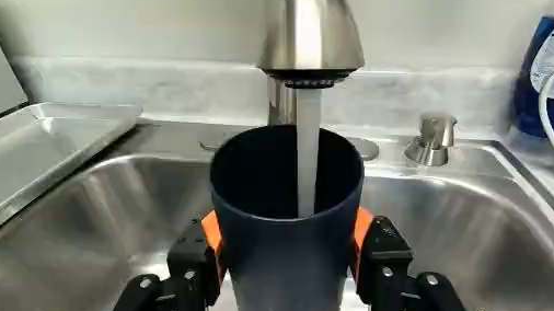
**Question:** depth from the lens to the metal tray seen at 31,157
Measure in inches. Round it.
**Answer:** Roughly 14in from the viewpoint.

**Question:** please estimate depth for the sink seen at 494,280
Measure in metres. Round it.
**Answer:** 0.29m, roughly.

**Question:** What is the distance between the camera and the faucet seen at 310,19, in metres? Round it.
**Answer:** It's roughly 0.12m from the lens.

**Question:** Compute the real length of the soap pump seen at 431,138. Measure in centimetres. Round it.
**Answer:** 7cm end to end.

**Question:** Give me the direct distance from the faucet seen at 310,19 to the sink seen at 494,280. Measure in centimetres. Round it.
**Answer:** Just about 34cm.

